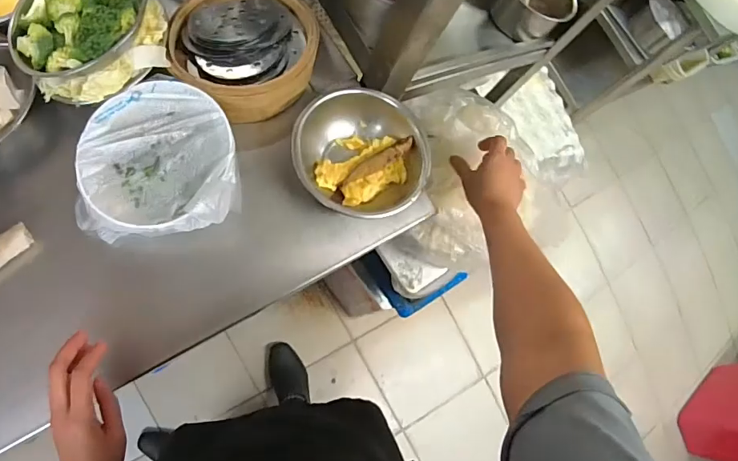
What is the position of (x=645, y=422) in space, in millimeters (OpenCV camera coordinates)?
(1071, 694, 1564)

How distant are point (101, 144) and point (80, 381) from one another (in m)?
0.249

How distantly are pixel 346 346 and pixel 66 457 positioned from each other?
1.033m

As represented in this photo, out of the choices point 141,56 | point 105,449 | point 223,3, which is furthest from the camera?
point 223,3

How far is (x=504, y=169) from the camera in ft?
2.007

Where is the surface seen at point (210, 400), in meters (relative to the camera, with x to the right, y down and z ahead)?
(-0.430, 0.459, 1.237)

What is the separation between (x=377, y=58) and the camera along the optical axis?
55.5 cm

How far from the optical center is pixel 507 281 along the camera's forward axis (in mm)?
460

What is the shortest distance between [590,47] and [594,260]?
78.0 centimetres

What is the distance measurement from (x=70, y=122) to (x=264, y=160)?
0.257 metres

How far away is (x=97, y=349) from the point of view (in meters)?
0.384

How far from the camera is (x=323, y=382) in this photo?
131.1 centimetres

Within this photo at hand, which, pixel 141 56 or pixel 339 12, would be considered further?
pixel 339 12

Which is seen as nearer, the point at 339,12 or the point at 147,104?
the point at 147,104

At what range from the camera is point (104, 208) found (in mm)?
441

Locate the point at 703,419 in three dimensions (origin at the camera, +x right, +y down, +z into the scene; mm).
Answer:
(1362, 706, 1532)

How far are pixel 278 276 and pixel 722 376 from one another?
6.664ft

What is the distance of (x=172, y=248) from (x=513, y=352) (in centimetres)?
38.3

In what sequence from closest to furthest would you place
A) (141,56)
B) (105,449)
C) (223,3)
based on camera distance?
(105,449)
(141,56)
(223,3)

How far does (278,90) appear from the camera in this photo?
0.524m

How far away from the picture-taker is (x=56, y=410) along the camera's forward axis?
345mm

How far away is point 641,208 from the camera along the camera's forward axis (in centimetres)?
170.2
